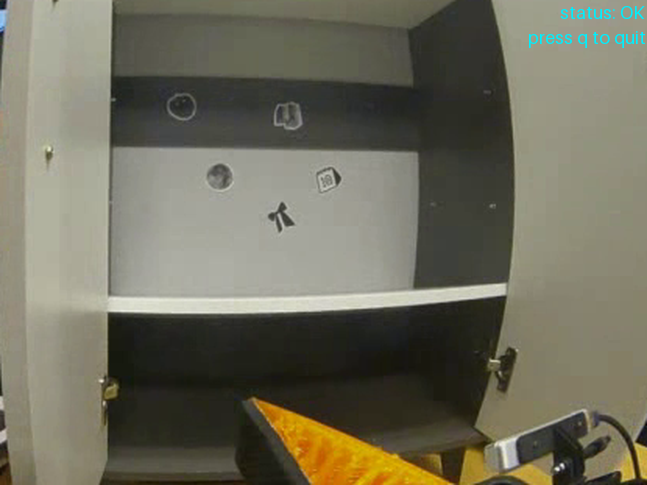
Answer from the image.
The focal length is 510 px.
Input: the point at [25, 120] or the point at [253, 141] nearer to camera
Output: point at [25, 120]
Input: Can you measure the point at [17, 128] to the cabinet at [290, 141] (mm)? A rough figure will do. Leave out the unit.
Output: 594
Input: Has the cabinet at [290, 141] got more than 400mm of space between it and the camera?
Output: Yes.
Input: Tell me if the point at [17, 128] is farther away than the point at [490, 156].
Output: No.
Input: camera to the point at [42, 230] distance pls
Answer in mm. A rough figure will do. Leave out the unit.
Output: 218
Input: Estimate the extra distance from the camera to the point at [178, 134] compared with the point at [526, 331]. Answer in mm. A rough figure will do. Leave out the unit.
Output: 176
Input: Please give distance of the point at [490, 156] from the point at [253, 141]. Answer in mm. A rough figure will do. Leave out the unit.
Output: 356
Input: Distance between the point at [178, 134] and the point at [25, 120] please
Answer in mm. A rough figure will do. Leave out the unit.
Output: 545
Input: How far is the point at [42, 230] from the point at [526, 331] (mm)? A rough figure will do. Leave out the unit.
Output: 508
